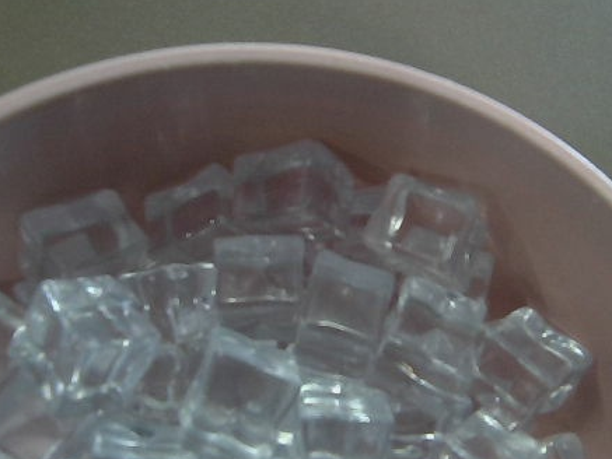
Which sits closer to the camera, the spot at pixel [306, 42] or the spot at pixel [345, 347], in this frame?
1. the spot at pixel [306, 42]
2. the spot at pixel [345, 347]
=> 2. the spot at pixel [345, 347]
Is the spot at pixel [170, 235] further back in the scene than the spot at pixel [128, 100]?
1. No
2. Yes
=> 2. Yes
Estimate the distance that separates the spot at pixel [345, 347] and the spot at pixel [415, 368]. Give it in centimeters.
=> 1.9 cm
